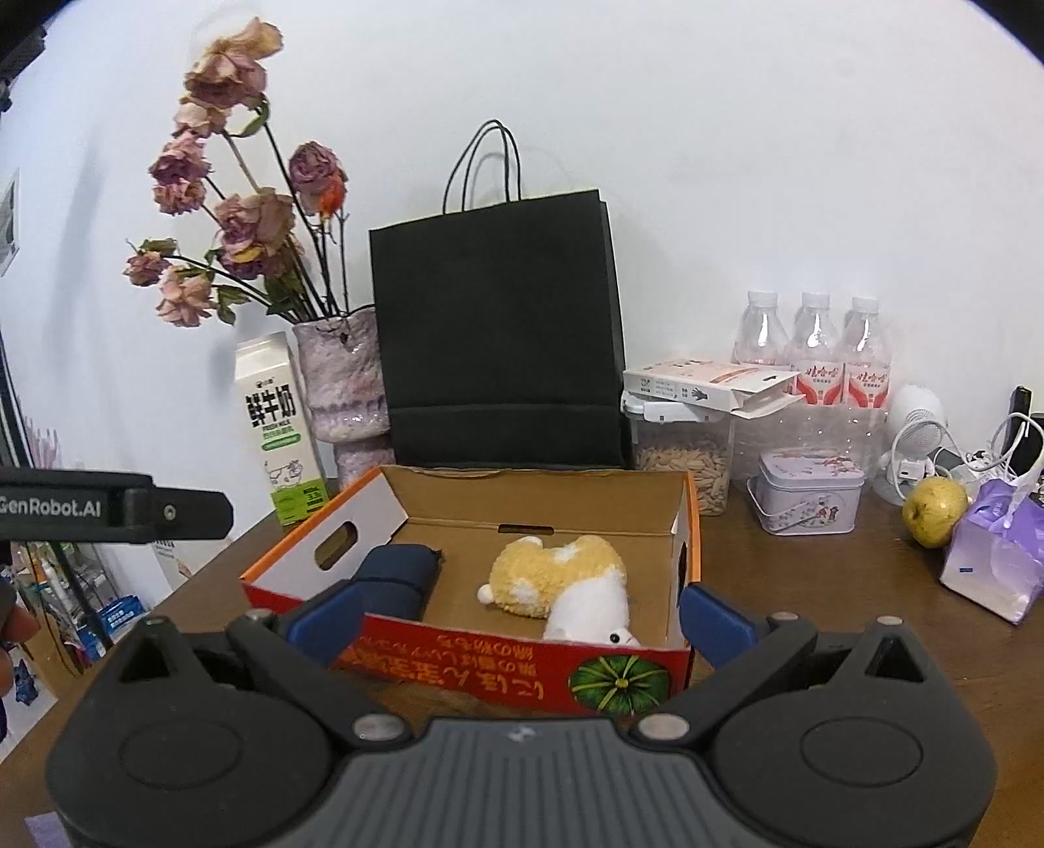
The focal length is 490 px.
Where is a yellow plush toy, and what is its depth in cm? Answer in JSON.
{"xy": [530, 575], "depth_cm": 34.5}
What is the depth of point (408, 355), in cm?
48.8
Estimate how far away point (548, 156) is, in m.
0.462
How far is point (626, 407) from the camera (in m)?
0.448
